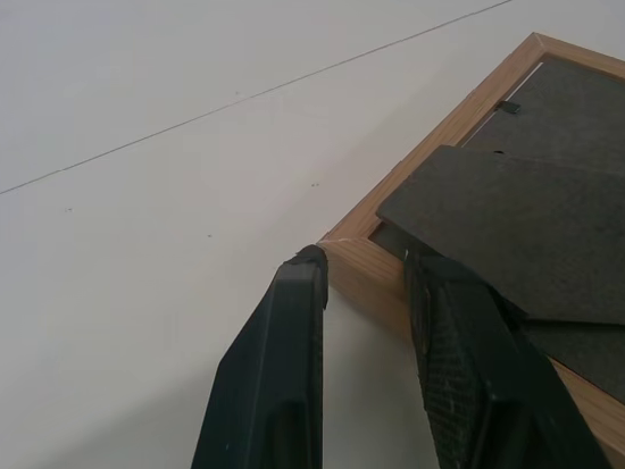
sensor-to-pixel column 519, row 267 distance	9.2 cm
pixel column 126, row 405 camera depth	11.2 cm
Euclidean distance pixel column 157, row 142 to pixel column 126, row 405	9.8 cm
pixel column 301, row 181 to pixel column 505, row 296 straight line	8.4 cm
